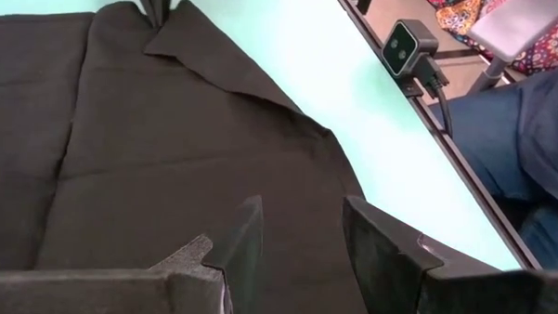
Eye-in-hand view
### By what amount is the spot at (493, 124) deeper than the spot at (236, 158)?
A. 28 cm
B. 47 cm
A

### By what amount is the spot at (447, 65) deeper than the spot at (184, 222)?
A. 229 cm
B. 56 cm
C. 143 cm
D. 90 cm
C

### By what amount is the spot at (520, 73) deeper than the spot at (138, 167)?
A. 332 cm
B. 152 cm
B

